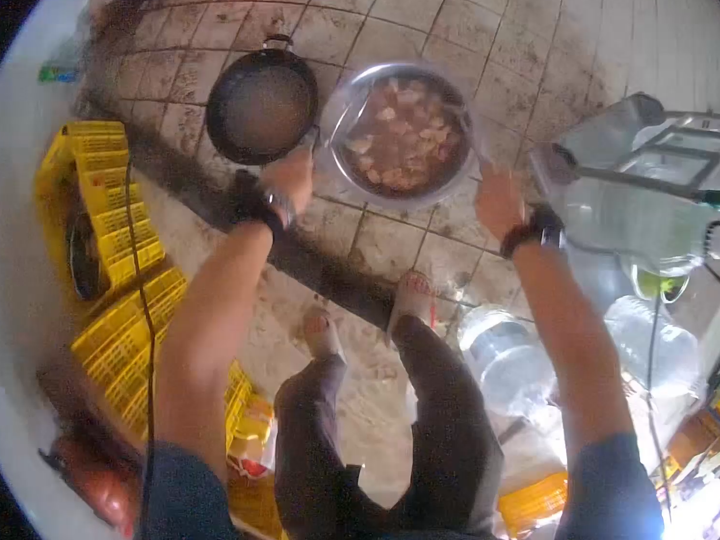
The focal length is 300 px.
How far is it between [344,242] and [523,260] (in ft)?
2.054

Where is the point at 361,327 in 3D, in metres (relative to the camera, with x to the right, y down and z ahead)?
(0.002, 0.194, 0.988)

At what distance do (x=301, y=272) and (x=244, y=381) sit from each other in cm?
50.3

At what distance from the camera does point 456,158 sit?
2.558ft

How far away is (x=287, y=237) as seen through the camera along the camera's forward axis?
899 millimetres

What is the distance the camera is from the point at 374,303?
0.971 meters

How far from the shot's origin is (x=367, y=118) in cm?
73.3

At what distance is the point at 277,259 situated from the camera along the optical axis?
0.920 meters

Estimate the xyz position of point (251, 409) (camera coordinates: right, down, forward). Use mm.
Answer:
(-442, 538, 1013)

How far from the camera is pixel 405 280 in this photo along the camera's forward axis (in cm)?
91.9

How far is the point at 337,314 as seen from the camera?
974 mm

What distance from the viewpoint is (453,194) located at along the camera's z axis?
33.18 inches

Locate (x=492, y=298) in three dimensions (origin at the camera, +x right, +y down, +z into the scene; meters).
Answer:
(0.489, 0.108, 1.019)

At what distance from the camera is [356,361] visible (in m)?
1.028
